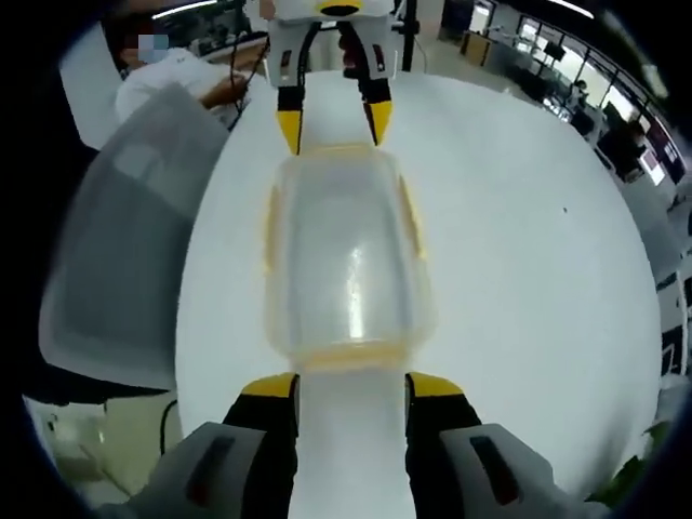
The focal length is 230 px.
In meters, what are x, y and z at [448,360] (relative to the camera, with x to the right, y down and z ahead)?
(0.093, 0.088, 0.189)

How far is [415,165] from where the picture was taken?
0.925 ft

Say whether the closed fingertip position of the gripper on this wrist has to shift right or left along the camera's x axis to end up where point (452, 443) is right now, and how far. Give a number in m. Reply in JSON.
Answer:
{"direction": "right", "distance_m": 0.020}

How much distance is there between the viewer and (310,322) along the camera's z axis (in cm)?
20.7

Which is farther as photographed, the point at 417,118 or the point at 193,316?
the point at 417,118

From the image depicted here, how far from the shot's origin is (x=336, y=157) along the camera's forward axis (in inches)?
11.40

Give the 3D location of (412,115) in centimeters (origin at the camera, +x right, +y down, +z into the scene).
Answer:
(11.5, -27.6, 34.0)

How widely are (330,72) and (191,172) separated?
43.8cm

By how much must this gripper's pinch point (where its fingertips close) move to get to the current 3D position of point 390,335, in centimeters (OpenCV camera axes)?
(2.6, 0.7, 7.3)

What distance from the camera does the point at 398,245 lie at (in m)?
0.235

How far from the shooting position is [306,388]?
183 millimetres

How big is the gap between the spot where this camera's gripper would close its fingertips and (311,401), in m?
0.094

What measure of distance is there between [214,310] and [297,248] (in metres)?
0.115

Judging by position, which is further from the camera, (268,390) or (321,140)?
(321,140)

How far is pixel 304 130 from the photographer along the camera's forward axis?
0.321m

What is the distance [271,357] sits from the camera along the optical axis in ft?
0.640

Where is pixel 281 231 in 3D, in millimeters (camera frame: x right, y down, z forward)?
(-75, -39, 246)

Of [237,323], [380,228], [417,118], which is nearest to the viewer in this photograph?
[237,323]

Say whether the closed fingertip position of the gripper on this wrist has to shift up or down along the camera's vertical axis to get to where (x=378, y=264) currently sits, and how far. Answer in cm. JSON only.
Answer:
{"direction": "up", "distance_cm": 5.8}

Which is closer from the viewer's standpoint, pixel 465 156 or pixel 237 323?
pixel 237 323

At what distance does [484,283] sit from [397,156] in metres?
0.204

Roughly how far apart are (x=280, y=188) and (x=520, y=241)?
0.318 m

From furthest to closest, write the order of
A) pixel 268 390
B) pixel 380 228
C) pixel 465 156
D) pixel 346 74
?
pixel 346 74
pixel 465 156
pixel 380 228
pixel 268 390

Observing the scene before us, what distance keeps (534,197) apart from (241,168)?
1.510 feet

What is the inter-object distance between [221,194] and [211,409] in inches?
10.71

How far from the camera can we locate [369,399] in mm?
179

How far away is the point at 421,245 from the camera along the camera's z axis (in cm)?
23.5
